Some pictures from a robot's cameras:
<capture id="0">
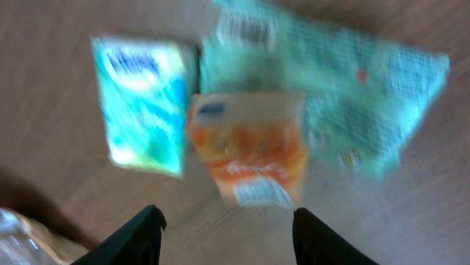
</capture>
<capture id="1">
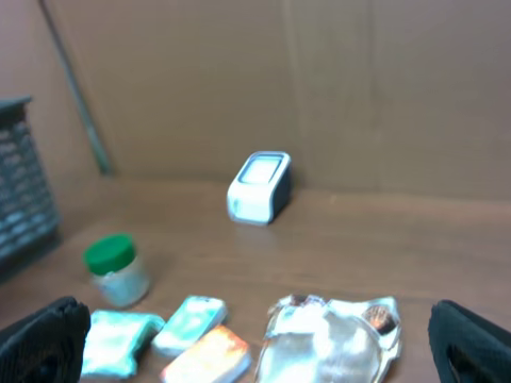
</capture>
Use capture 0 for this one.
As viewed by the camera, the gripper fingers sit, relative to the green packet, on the left.
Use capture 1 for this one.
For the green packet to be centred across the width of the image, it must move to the right.
